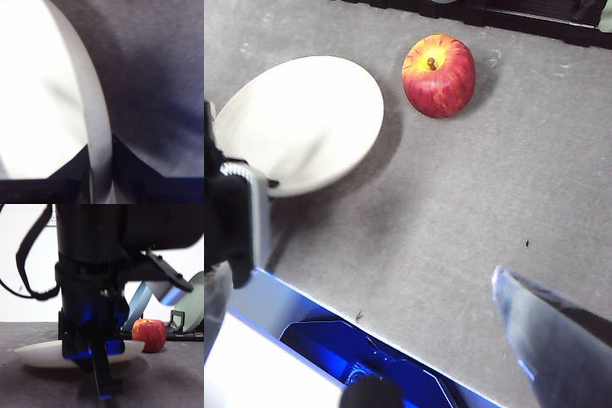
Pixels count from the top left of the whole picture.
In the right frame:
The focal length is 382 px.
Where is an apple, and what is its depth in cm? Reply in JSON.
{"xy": [439, 76], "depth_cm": 34.7}
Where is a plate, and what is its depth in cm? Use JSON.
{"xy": [307, 118], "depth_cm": 45.5}
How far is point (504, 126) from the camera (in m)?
0.38
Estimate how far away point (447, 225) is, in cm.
36.0
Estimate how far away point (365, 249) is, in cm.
37.6
